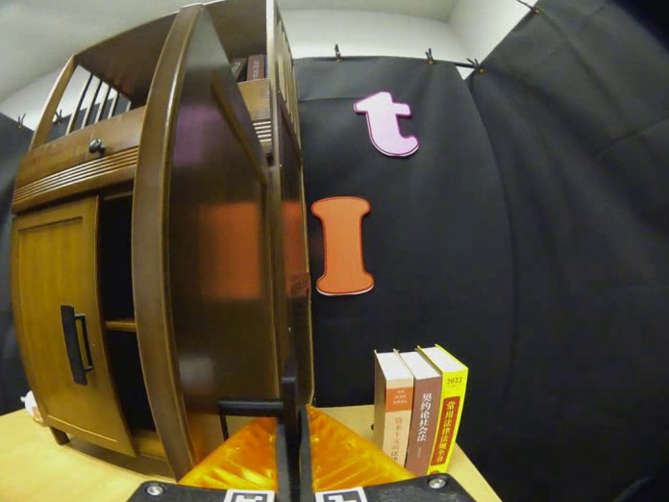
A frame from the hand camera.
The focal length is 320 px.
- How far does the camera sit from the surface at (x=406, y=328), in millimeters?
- roughly 876 mm
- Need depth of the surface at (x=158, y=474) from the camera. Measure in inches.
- roughly 14.8 in
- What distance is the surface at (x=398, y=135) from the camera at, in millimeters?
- roughly 939 mm
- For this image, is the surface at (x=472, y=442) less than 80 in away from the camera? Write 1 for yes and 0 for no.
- 1
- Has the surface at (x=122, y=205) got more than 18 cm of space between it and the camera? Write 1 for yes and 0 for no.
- 1
